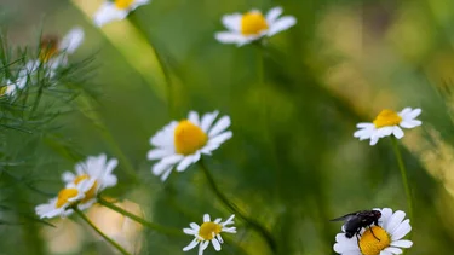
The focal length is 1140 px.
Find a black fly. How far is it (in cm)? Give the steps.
Pixel: (358, 221)
Edges: (331, 220), (380, 216)
Apparent size = √((380 - 331)² + (220 - 216)²) = 49 px
Actual size ≈ 1.1 cm
Depth = focal length · actual size / apparent size = 1140 · 1.1 / 49 = 25.6 cm
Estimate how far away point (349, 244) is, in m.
0.26
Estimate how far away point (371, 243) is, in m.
0.26
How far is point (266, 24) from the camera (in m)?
0.33
